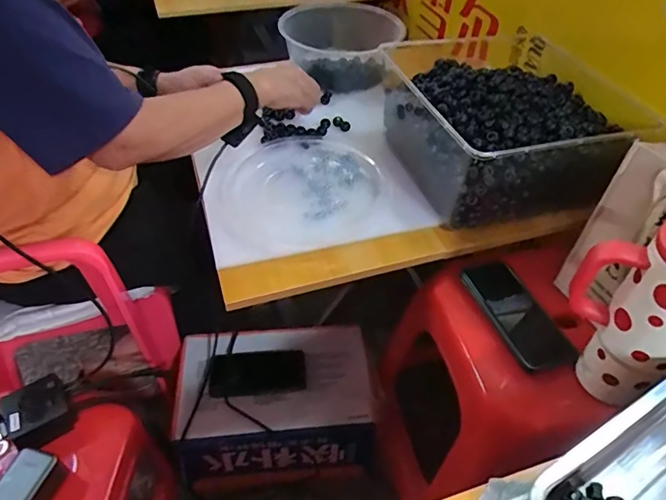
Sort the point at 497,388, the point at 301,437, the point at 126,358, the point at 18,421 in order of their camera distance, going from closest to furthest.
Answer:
the point at 497,388 < the point at 18,421 < the point at 301,437 < the point at 126,358

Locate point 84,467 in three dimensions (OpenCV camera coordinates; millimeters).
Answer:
(-341, 299, 671)

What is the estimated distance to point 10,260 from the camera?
0.614m

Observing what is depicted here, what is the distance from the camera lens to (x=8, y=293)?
71.9 centimetres

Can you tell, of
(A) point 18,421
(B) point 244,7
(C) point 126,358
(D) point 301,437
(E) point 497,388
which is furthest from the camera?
(B) point 244,7

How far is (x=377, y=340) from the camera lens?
3.323ft

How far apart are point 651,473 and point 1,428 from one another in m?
0.767

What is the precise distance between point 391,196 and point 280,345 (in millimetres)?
369

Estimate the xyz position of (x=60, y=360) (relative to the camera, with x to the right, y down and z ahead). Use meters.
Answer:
(-0.593, 0.241, 1.066)

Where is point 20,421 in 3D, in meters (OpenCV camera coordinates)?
(-0.423, 0.233, 0.661)

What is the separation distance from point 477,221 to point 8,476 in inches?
26.65

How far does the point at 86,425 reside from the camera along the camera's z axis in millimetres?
693

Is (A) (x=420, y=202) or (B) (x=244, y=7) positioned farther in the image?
(B) (x=244, y=7)

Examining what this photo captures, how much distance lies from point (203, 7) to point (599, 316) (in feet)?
3.327

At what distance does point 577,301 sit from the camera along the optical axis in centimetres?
48.7

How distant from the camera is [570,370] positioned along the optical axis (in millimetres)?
562

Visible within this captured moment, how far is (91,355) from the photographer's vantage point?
1084mm

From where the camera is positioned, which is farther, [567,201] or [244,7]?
[244,7]

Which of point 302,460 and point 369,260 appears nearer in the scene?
point 369,260

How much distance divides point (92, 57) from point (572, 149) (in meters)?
0.566

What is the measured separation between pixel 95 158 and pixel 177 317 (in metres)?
0.348

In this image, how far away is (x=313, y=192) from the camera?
70.9 centimetres

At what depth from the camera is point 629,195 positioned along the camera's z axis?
543mm
